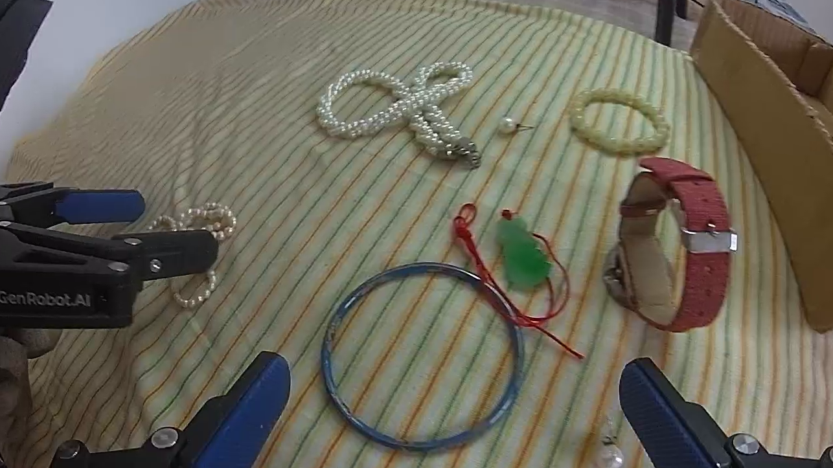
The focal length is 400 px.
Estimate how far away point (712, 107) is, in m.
0.221
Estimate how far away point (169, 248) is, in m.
0.130
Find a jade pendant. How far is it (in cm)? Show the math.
Position in the image: (522, 259)
Edges: (500, 257), (541, 241)
Apparent span = sqrt((541 - 500)^2 + (257 - 241)^2) = 44 px
Real span ≈ 1.8 cm
Depth = focal length * real span / apparent span = 400 * 1.8 / 44 = 16.4 cm
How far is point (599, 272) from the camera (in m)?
0.151
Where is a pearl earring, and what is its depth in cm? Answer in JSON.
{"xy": [611, 456], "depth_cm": 10.7}
